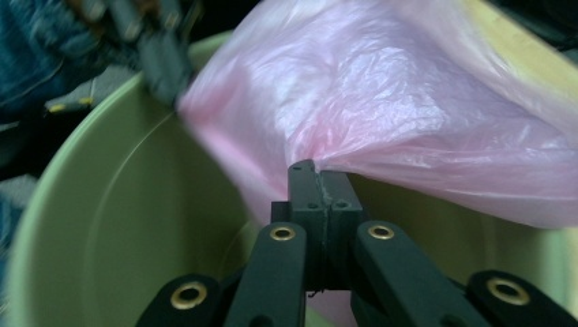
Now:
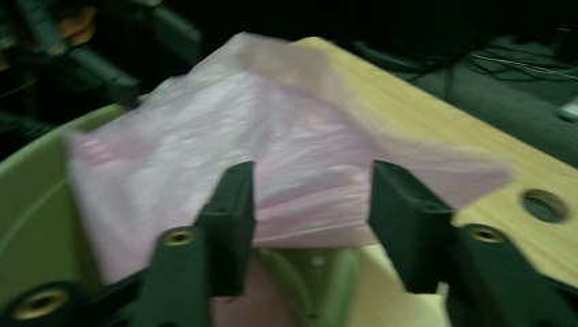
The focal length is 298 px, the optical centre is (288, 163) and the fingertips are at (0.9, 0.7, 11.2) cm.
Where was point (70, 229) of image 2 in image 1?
[174, 158]
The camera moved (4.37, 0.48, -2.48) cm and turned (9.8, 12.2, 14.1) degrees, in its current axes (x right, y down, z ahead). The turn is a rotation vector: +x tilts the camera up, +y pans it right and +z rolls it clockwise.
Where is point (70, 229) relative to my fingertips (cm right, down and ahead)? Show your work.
Match in image 1: (174, 158)
Lens distortion: small, but the point shifts too little to triangulate reliably
Depth ≈ 21.3 cm
Right of the camera ≈ -15.8 cm
Down from the camera ≈ 4.8 cm
Offset = (right, down, depth) − fingertips = (-15.8, 4.8, 21.3) − (0.9, 0.7, 11.2) = (-16.7, 4.1, 10.1) cm
Between the fingers? no
